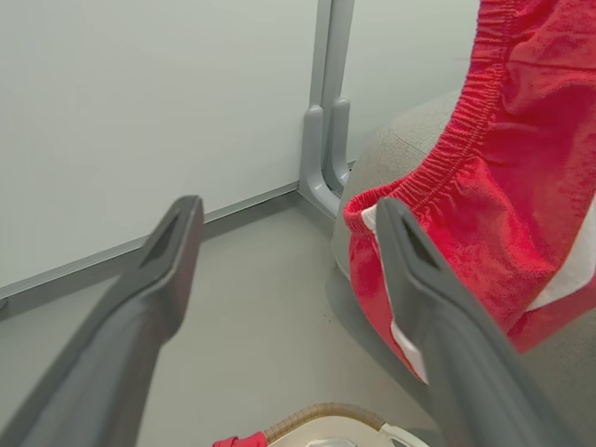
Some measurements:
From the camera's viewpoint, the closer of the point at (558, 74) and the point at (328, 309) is the point at (558, 74).
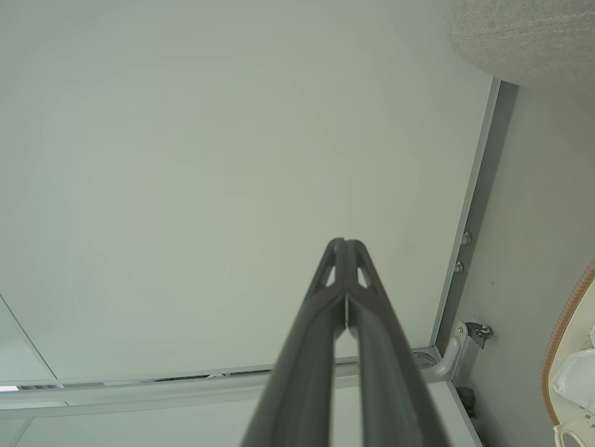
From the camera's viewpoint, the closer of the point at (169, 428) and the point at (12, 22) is the point at (12, 22).
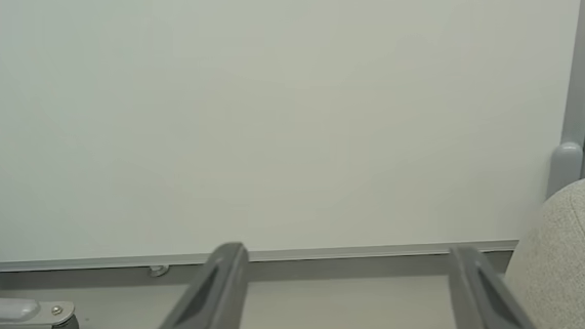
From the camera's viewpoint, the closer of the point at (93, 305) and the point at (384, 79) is the point at (384, 79).
